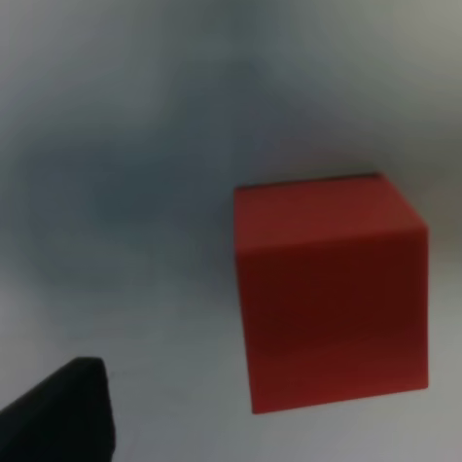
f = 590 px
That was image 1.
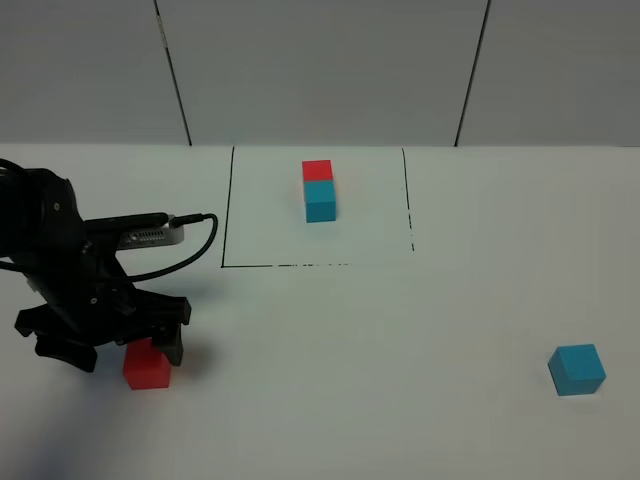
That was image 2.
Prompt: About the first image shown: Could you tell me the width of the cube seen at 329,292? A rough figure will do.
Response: Close to 4 centimeters.

